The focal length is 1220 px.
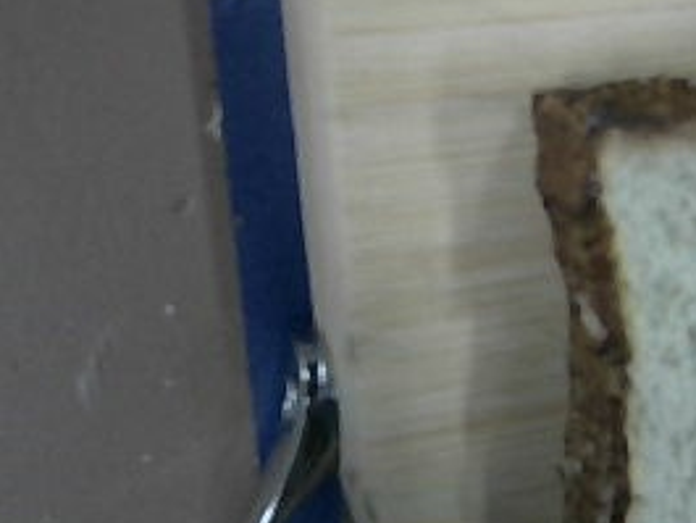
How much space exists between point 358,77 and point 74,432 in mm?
55

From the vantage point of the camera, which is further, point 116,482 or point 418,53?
point 116,482

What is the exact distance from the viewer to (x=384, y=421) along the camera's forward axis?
5.68 inches

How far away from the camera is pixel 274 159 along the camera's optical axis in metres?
0.15

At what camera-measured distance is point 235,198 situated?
149 millimetres

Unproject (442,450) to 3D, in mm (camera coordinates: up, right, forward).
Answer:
(-23, 11, 146)

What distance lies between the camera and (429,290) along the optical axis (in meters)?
0.14

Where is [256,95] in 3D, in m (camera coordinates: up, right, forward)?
(0.019, -0.011, 0.147)

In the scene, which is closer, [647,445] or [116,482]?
[647,445]

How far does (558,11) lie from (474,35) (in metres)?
0.01

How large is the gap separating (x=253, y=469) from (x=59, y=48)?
0.06 m

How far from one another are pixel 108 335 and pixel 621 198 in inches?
2.48

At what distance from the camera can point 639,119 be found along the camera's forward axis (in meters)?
0.13

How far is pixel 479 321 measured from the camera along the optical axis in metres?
0.14

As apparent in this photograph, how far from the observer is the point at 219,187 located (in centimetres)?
14.8

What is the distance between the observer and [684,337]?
0.13 metres

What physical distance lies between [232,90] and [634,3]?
0.05 meters

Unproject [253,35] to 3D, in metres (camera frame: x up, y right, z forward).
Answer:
(0.026, -0.011, 0.145)

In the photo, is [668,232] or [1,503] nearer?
[668,232]

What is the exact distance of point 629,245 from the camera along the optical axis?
5.03 inches
